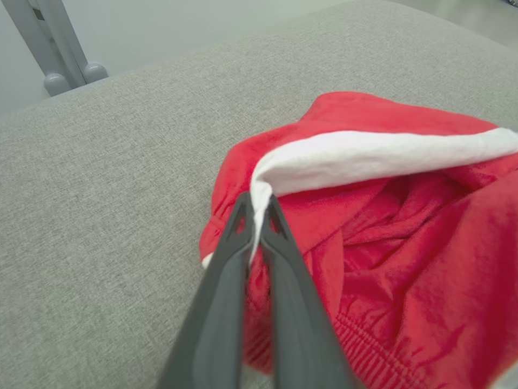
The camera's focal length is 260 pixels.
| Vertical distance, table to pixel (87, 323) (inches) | 0.0 |
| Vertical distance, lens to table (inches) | 5.5 |
